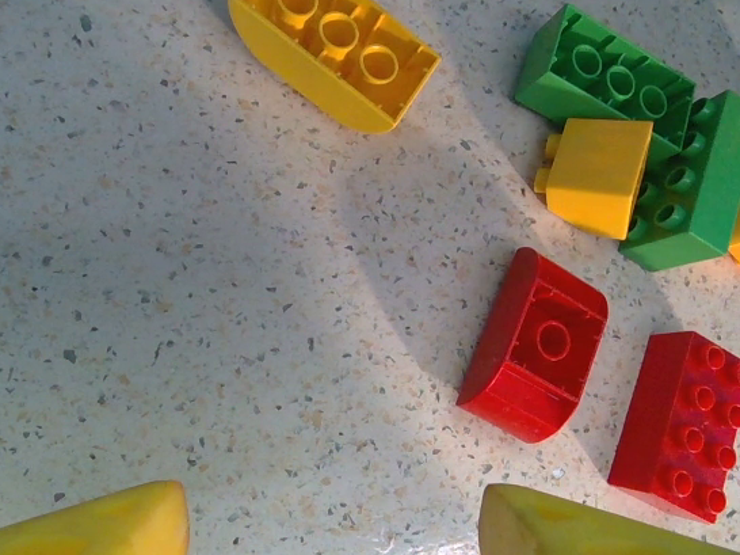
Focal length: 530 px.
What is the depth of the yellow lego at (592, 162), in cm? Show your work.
True size ≈ 3.9 cm
Edge pixels: (576, 225), (604, 119)
Apparent size = sqrt((604 - 576)^2 + (225 - 119)^2) = 110 px
Distance from the camera = focal length * true size / apparent size = 530 * 3.9 / 110 = 18.8 cm
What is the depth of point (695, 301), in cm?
22.2
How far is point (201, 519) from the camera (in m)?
0.158
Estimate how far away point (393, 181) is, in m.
0.189
